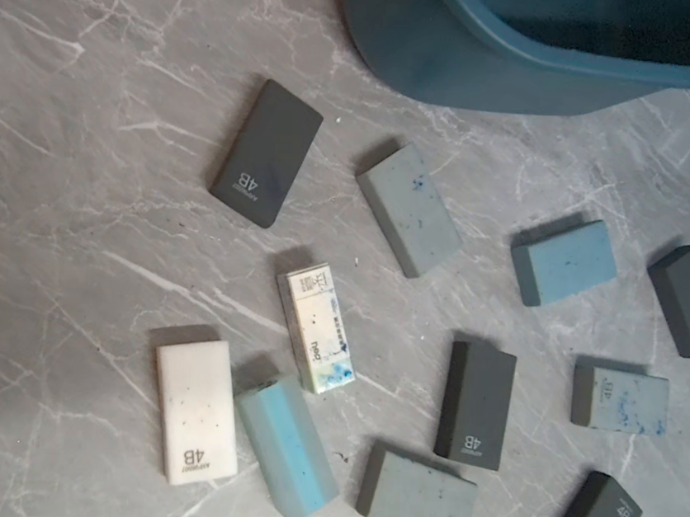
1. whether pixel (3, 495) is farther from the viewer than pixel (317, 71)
No
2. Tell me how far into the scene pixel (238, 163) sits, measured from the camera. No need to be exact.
About 19 cm.
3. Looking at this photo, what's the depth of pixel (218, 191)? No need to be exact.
Somewhere near 19 cm.
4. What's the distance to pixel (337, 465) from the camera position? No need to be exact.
Somewhere near 21 cm.
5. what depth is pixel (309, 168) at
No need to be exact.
It's about 22 cm away.
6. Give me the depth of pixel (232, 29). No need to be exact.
21 cm.
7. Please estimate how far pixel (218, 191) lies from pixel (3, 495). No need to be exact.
12 cm
